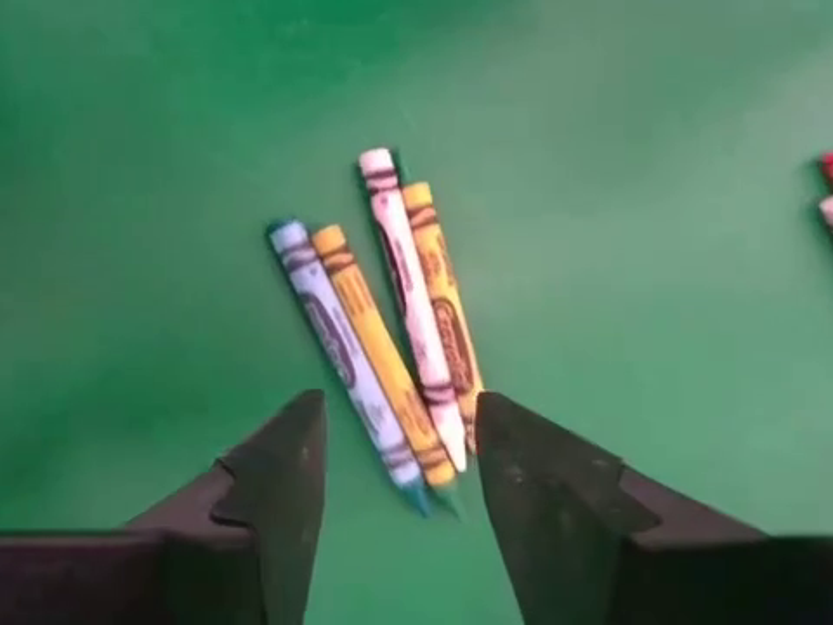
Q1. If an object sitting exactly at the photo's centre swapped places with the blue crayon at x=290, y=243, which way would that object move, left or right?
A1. left

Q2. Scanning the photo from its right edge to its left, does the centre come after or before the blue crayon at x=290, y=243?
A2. before

